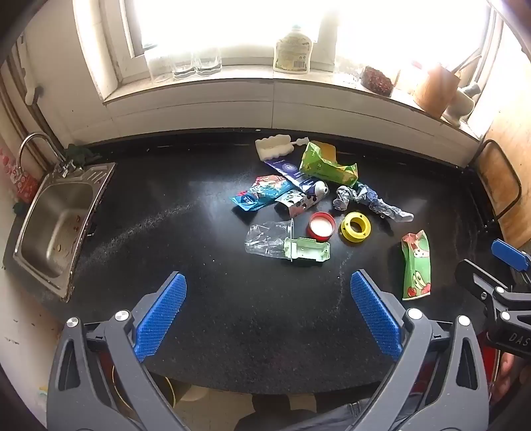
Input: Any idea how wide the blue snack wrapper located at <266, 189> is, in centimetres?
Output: Around 5.0cm.
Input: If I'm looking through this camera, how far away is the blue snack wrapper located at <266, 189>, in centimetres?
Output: Around 38.8cm.
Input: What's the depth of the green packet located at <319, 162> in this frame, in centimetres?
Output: Around 36.8cm.
